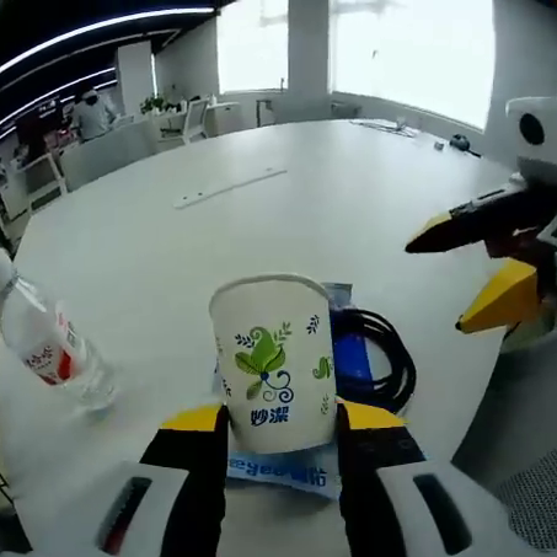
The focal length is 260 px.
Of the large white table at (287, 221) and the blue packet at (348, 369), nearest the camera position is the blue packet.
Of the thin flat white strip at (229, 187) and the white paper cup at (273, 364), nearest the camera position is the white paper cup.
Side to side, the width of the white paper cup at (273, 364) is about 5 centimetres.
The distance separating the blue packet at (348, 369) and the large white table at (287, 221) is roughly 28 centimetres.
